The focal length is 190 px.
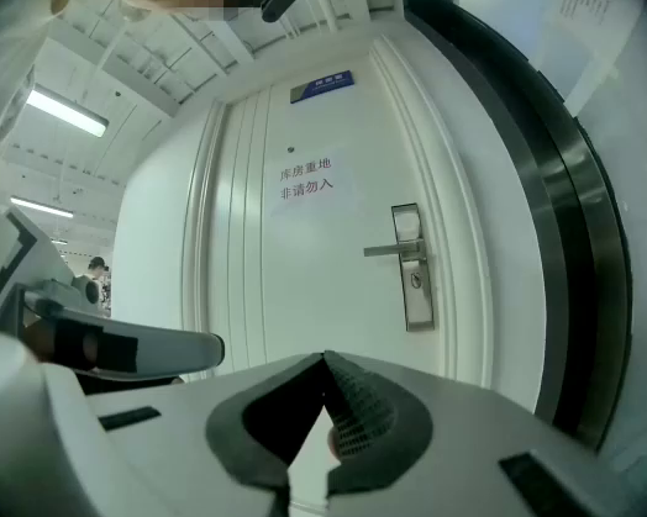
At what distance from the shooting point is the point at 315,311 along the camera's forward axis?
53.0 centimetres

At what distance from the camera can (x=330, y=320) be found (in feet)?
1.681

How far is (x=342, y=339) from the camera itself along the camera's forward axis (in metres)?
0.492

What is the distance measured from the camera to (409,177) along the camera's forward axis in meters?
0.488

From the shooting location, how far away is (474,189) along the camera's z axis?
391 millimetres

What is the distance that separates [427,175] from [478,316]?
377 mm

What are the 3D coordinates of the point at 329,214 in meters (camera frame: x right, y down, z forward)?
(0.017, -0.134, 0.555)

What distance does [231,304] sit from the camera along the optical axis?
2.092 ft

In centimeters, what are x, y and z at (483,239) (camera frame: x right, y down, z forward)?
(37.8, -4.7, 36.1)

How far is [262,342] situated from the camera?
576mm

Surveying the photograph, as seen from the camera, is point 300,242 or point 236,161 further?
point 236,161

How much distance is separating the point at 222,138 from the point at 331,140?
612mm

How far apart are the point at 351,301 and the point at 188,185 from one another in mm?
948

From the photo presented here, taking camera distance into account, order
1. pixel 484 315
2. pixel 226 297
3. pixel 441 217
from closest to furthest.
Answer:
pixel 484 315 → pixel 441 217 → pixel 226 297

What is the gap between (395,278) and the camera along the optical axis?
0.470m

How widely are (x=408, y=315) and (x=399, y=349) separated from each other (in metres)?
0.096

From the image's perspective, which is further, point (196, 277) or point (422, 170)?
point (196, 277)

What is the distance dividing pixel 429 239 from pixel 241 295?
62.1 centimetres

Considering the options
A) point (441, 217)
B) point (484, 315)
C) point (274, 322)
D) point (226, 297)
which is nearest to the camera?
point (484, 315)

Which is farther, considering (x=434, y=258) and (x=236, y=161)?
(x=236, y=161)

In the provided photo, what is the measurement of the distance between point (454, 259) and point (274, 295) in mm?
520

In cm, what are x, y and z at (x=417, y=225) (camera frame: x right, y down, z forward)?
(25.0, -9.0, 46.1)

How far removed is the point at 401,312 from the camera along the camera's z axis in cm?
45.2
